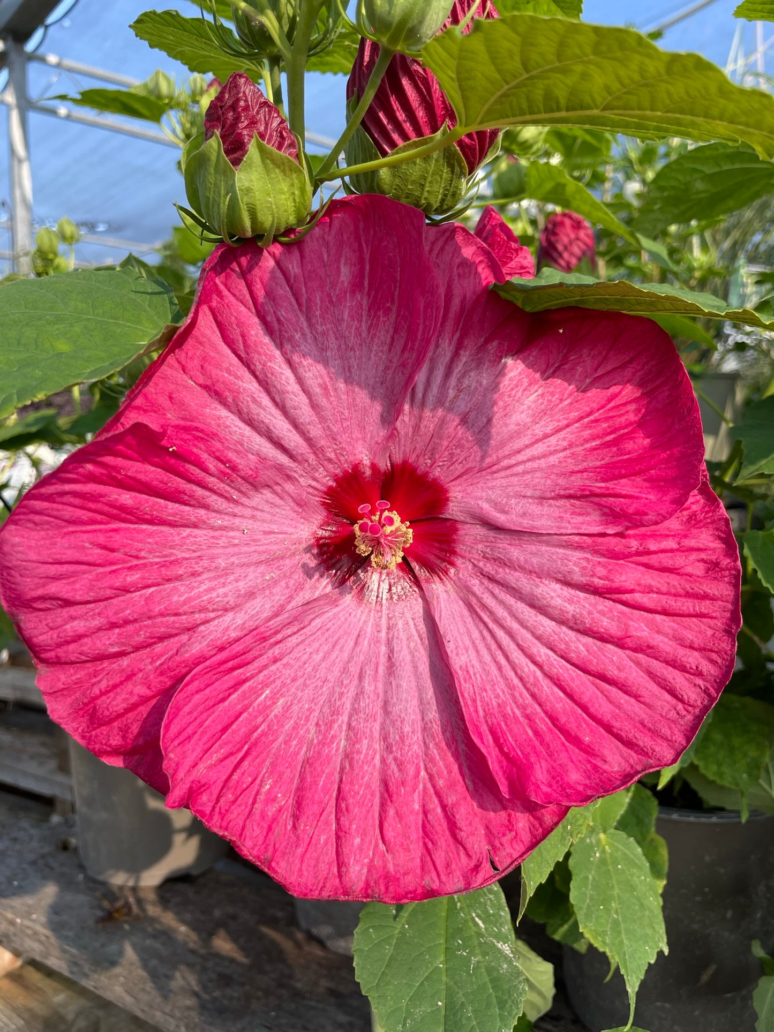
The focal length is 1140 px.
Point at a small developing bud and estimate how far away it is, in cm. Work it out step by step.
Position in the image: (246, 165)
Edges: (229, 78), (258, 235)
Span in the image = √((258 − 229)² + (235 − 78)²) = 160 px
Real span ≈ 4.7 cm
Depth = focal length × real span / span in the image = 1140 × 4.7 / 160 = 33.5 cm
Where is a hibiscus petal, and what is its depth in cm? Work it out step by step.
Position in the image: (345, 754)
Edges: (199, 668), (518, 860)
Span in the image = √((518 − 199)² + (860 − 668)²) = 372 px
Real span ≈ 11.7 cm
Depth = focal length × real span / span in the image = 1140 × 11.7 / 372 = 35.9 cm
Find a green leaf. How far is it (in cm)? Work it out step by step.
Position in the image: (617, 904)
Edges: (596, 832), (632, 1016)
Span in the image = √((632 − 596)² + (1016 − 832)²) = 187 px
Real span ≈ 8.1 cm
Depth = focal length × real span / span in the image = 1140 × 8.1 / 187 = 49.4 cm
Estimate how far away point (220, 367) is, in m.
0.34
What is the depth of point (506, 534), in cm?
37.3
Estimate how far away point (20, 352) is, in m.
0.34
